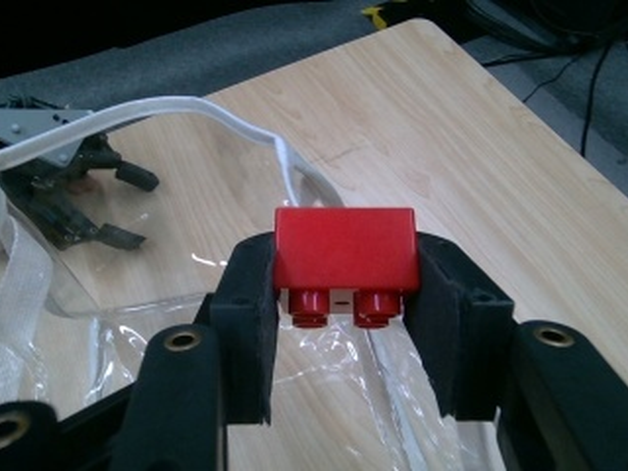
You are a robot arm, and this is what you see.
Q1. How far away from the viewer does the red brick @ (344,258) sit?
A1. 9.3 cm.

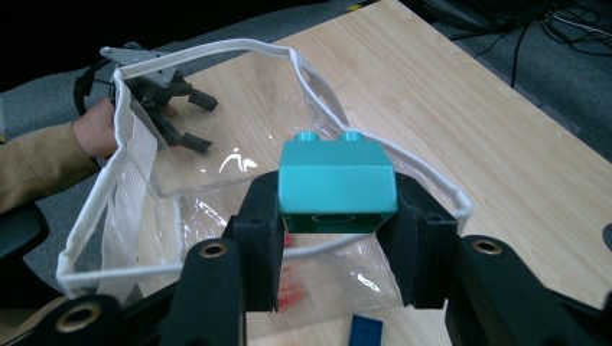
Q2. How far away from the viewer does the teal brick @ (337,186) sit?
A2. 8.9 cm.

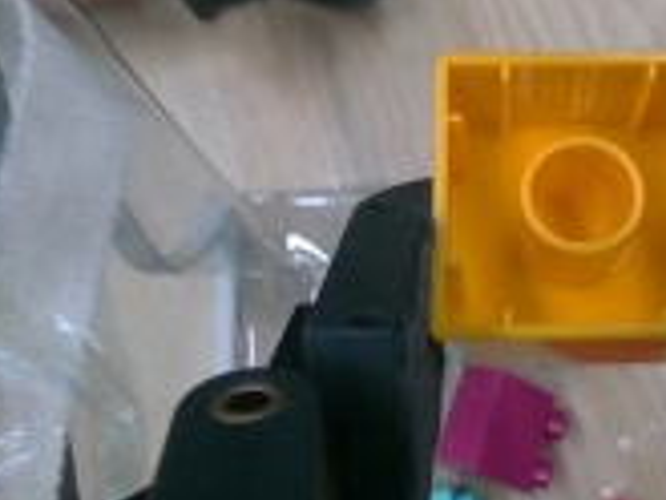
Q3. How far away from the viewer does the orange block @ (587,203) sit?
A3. 10.3 cm.

